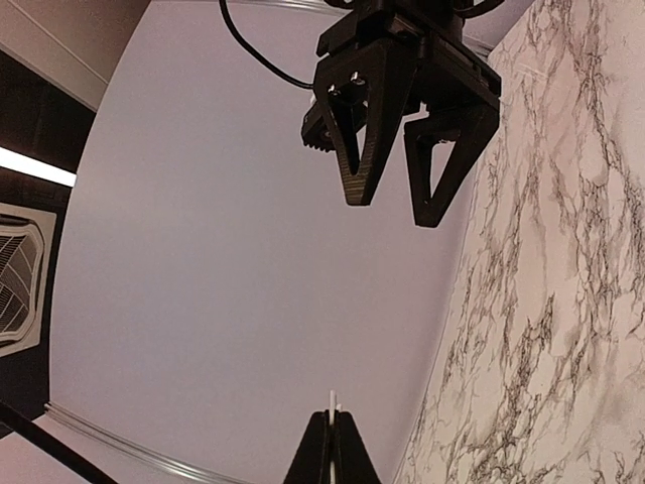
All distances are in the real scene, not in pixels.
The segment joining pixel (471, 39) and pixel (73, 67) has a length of 2194 millimeters.
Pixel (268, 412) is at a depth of 698 millimeters.
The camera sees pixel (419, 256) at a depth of 711 millimeters.
